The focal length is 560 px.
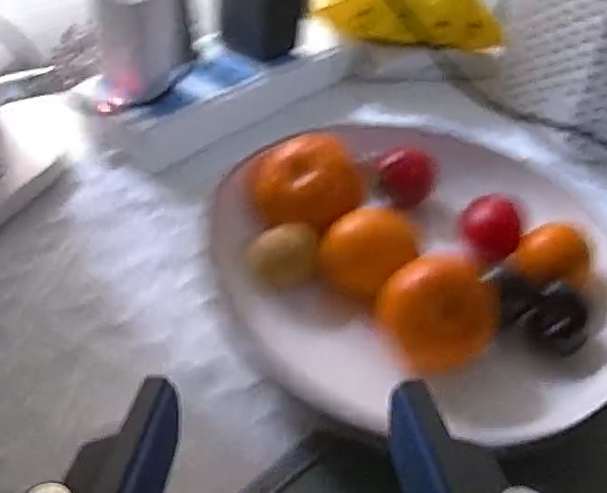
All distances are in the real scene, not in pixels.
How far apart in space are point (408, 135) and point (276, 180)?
8.8 cm

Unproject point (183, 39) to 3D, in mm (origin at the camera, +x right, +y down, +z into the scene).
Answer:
(-67, -117, 297)

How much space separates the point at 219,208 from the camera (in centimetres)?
21.5

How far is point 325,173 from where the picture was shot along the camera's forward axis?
218 millimetres

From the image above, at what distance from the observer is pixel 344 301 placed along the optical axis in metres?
0.215

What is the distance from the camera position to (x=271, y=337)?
7.28 inches

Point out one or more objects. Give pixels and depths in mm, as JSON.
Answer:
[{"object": "white plate", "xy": [513, 397], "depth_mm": 186}]

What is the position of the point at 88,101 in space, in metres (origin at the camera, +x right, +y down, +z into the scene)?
(-0.112, -0.077, 0.273)

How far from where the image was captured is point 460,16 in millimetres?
361

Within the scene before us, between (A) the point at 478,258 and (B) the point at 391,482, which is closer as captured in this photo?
(B) the point at 391,482

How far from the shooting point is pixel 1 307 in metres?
0.198

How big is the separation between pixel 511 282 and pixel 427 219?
0.070 m

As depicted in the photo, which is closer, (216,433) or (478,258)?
(216,433)

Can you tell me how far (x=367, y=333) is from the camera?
205mm

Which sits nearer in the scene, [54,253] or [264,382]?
[264,382]

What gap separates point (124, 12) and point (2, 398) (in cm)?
18.2

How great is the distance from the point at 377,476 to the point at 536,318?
0.082 meters

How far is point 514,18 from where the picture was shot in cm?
33.6
